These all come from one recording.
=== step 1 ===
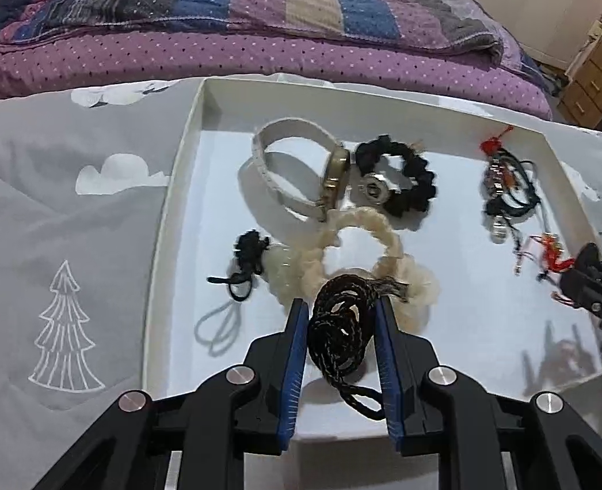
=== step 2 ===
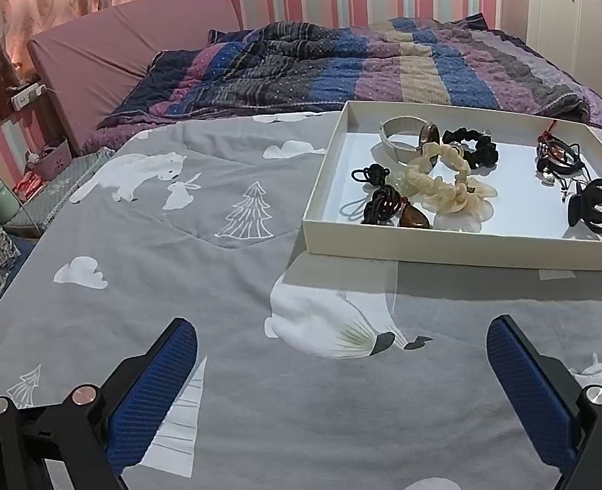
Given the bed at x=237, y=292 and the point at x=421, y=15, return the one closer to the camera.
bed at x=237, y=292

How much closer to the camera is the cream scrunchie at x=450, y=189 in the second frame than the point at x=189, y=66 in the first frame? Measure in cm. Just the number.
51.0

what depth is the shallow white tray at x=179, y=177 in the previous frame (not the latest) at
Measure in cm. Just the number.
20.5

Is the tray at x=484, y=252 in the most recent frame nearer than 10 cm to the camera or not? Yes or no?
no

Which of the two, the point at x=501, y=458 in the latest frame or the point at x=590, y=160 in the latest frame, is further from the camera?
point at x=590, y=160 in the latest frame

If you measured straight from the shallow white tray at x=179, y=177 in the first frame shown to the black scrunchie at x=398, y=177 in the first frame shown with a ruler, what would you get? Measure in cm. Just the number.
16.0

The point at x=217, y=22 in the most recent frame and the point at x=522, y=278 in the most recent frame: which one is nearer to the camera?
point at x=522, y=278 in the most recent frame

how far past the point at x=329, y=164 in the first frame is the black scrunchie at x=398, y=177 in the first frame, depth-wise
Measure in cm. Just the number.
5.8

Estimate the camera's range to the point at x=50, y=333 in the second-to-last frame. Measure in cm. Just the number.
16.8

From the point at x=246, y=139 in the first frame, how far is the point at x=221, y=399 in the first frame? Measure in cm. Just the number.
22.2

